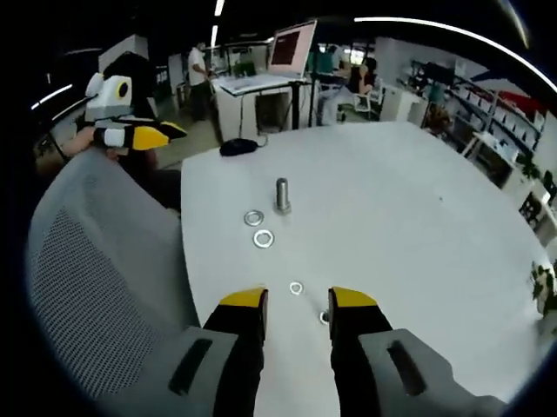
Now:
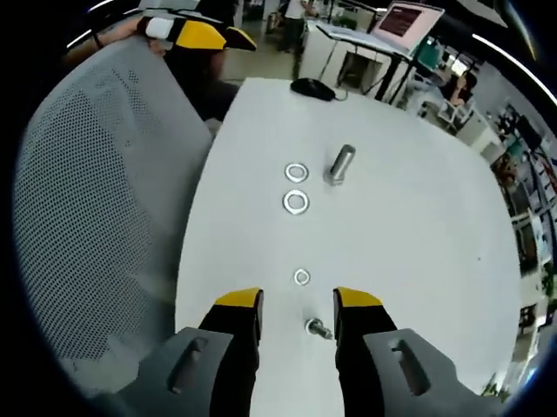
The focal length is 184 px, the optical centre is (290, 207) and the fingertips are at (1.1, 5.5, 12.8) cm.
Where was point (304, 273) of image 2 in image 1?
[297, 284]
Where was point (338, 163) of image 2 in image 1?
[280, 196]
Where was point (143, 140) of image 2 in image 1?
[121, 239]
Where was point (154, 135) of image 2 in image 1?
[129, 232]
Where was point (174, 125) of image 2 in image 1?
[147, 219]
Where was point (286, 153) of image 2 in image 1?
[238, 206]
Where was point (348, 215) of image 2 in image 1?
[307, 229]
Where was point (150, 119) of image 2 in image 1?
[123, 219]
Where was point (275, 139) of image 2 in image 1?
[226, 201]
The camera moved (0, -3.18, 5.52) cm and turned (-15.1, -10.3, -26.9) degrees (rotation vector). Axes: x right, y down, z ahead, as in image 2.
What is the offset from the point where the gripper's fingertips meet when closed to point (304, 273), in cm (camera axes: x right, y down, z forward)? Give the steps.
Match in image 1: (297, 284)
Lens distortion: small
Without the rotation = (297, 284) rotated by (15.1, 10.3, 26.9) degrees = (305, 236)
Disparity in y = 236 - 273 = -37 px
Pixels from centre = 236 - 207 = 29 px
Depth = (focal length * move down - pixels from centre * move ahead) / disparity = (184 * (-3.18) - 29 * 5.52) / (-37) = (-585.12 - 160.08) / (-37) = -745.2 / (-37) = 20.1 cm
Right of the camera: about 1.5 cm
Down from the camera: about 7.5 cm
Offset = (right, down, depth) - fingertips = (1.5, 7.5, 20.1) - (1.1, 5.5, 12.8) = (0.4, 2.0, 7.3) cm
Between the fingers? no
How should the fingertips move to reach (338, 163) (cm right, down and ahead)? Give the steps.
Match in image 1: (280, 196)
Lens distortion: small
Without the rotation = (280, 196) rotated by (15.1, 10.3, 26.9) degrees = (331, 151)
Disparity in y = 151 - 163 = -12 px
Pixels from centre = 151 - 207 = -56 px
Depth = (focal length * move down - pixels from centre * move ahead) / disparity = (184 * (-3.18) - (-56) * 5.52) / (-12) = (-585.12 - (-309.12)) / (-12) = -276 / (-12) = 23.0 cm
Right of the camera: about 6.2 cm
Down from the camera: about -5.7 cm
Offset = (right, down, depth) - fingertips = (6.2, -5.7, 23.0) - (1.1, 5.5, 12.8) = (5.1, -11.2, 10.2) cm
Between the fingers? no
